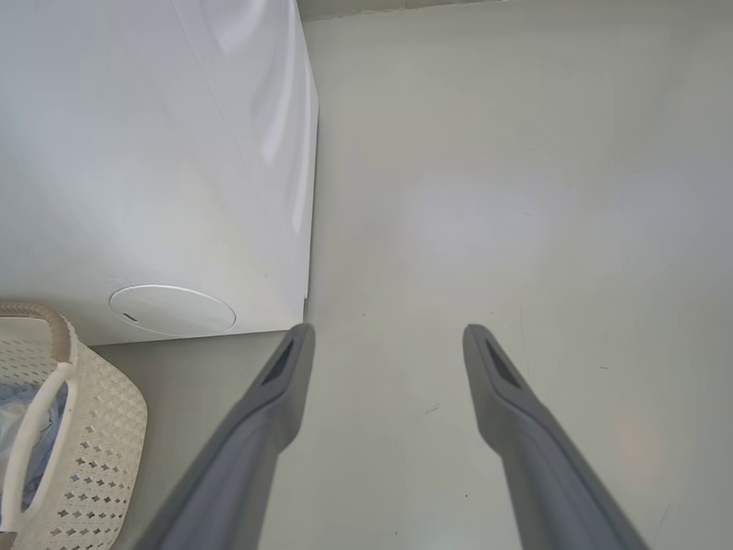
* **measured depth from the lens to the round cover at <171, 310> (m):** 0.34
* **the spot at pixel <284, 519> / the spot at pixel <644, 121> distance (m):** 0.66
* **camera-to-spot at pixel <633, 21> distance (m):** 0.68
